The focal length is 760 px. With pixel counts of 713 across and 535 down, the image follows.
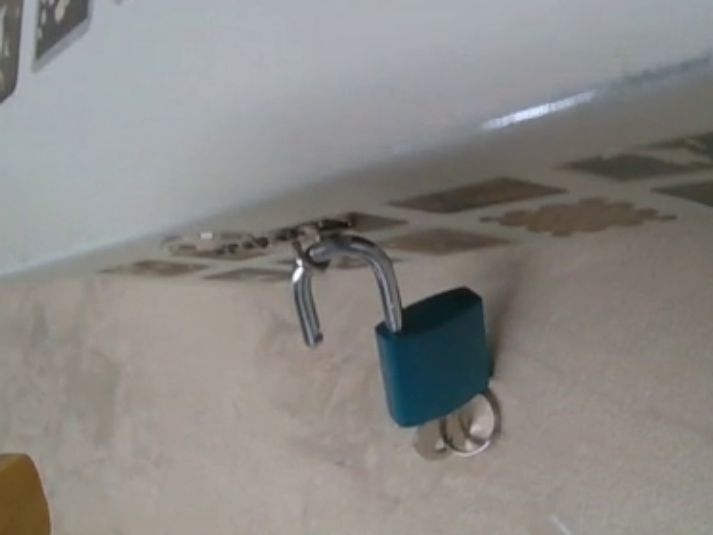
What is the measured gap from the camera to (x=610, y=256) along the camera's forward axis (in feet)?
0.50

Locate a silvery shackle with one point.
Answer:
(387, 279)

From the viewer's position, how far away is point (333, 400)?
223mm

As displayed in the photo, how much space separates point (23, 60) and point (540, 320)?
14.4cm

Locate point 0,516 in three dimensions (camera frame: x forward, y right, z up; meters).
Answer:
(0.092, -0.041, -0.029)

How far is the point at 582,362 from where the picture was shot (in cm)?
15.7

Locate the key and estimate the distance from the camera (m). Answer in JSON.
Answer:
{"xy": [463, 428], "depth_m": 0.182}

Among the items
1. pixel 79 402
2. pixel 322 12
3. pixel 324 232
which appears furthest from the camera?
pixel 79 402

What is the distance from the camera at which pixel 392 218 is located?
0.423 ft

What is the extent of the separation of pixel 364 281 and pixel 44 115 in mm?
92

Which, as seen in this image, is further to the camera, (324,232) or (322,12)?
(324,232)

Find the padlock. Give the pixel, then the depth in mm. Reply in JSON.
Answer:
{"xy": [429, 358], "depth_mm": 162}

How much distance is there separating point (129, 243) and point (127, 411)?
211mm

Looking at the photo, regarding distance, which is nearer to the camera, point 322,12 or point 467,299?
point 322,12

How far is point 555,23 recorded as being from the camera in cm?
6.8

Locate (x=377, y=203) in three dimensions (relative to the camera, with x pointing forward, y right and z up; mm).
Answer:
(114, 3, 10)

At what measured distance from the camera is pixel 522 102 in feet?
0.23

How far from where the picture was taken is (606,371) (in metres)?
0.15

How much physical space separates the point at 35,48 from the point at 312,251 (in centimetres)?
10.0

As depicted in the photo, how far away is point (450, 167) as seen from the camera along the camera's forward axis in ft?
0.30
